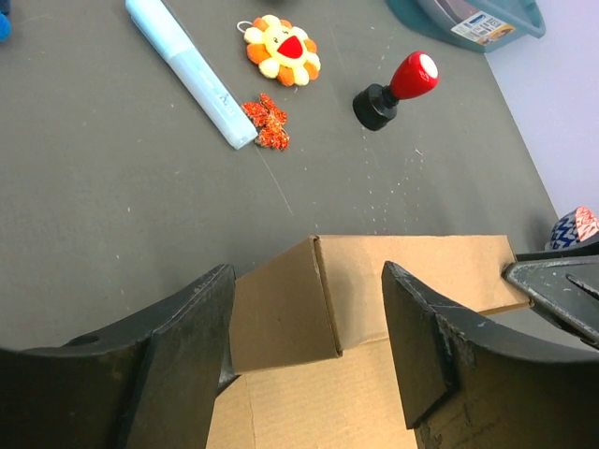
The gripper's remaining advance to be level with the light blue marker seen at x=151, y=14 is 17.3 cm.
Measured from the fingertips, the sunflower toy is 21.9 cm away.
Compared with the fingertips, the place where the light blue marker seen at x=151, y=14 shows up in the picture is higher.
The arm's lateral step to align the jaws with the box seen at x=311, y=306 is 0.2 cm to the right.
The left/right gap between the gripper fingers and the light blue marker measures 10.2 cm to the left.
